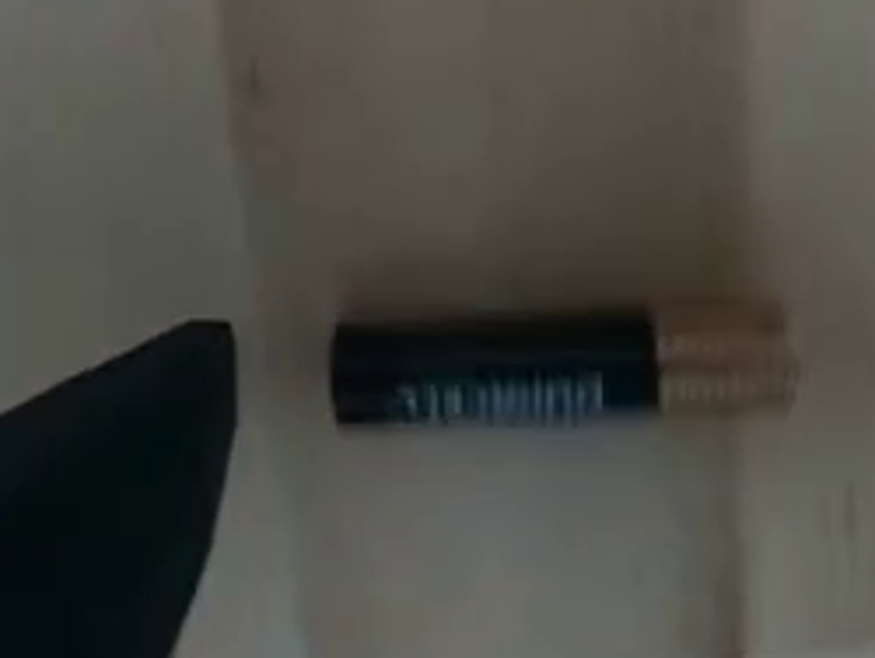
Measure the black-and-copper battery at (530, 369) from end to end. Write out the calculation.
Physical span ~ 4.3 cm
Opposite edges: (334, 381), (788, 354)
Span in pixels = sqrt((788 - 334)**2 + (381 - 354)**2) = 455 px
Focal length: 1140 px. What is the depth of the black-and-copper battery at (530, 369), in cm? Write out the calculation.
Distance = focal length * physical span / span in pixels = 1140 * 4.3 / 455 = 10.8 cm
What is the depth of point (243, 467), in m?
0.12
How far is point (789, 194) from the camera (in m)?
0.11
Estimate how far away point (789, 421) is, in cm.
11.3
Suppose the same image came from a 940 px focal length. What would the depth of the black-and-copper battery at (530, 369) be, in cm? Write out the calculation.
Distance = focal length * physical span / span in pixels = 940 * 4.3 / 455 = 8.9 cm
